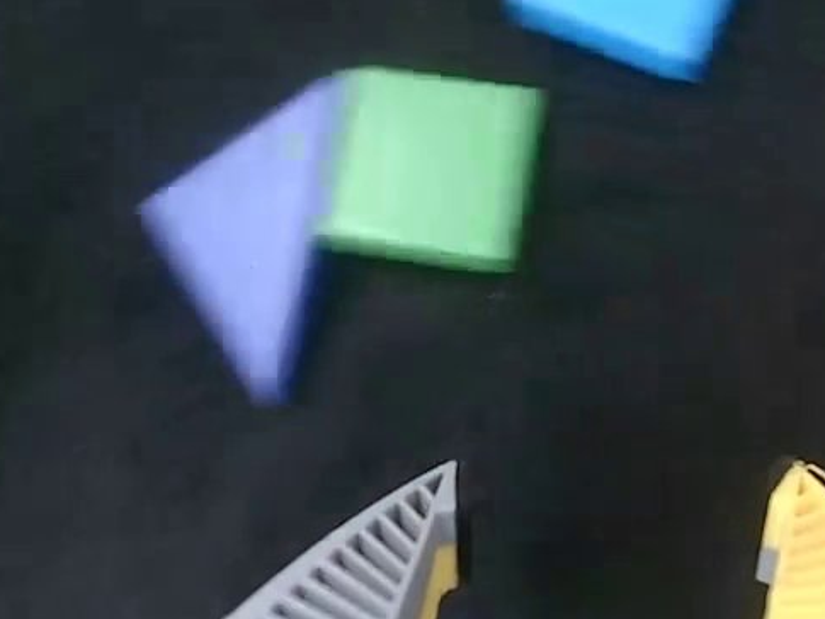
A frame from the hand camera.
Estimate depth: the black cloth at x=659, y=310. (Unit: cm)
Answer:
roughly 15.5 cm
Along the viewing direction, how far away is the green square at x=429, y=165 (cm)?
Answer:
roughly 15.2 cm
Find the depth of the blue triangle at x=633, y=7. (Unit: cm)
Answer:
roughly 15.5 cm
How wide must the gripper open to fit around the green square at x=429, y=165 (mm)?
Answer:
roughly 39 mm
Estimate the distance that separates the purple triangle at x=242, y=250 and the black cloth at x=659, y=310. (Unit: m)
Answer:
roughly 0.085 m
